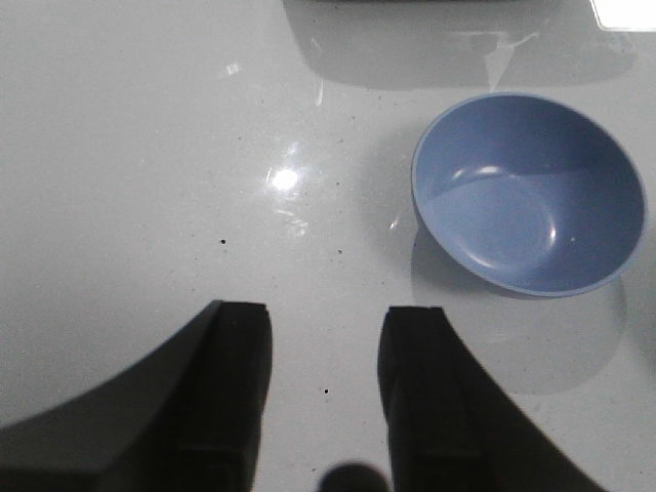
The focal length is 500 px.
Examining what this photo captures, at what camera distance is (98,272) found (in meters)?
0.325

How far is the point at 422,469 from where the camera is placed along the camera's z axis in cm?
7.4

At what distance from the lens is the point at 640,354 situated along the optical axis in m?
0.308

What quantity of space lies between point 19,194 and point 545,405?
0.364 meters

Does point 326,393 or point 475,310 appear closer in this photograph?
point 326,393

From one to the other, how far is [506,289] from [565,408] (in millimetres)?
89

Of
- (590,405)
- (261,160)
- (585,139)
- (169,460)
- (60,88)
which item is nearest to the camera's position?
(169,460)

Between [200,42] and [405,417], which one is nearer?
[405,417]

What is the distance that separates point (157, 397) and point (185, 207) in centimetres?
28.1

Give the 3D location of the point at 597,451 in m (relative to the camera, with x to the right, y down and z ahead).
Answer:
(0.150, 0.128, 0.284)

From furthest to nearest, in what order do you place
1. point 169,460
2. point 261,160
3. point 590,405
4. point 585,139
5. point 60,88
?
point 60,88
point 261,160
point 585,139
point 590,405
point 169,460

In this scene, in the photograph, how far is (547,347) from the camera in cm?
30.9

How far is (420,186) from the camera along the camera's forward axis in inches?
12.49

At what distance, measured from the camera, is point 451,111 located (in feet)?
1.032

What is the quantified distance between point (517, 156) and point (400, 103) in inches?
3.79

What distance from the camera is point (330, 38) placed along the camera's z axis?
415mm

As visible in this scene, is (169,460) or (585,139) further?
(585,139)

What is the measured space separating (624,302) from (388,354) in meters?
0.282

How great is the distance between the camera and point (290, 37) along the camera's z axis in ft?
1.361

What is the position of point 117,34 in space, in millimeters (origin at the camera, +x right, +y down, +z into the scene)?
(-172, -154, 413)

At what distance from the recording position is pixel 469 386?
0.286 ft

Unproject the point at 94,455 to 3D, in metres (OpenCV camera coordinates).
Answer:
(-0.029, 0.028, 0.062)

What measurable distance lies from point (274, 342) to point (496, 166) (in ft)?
0.638
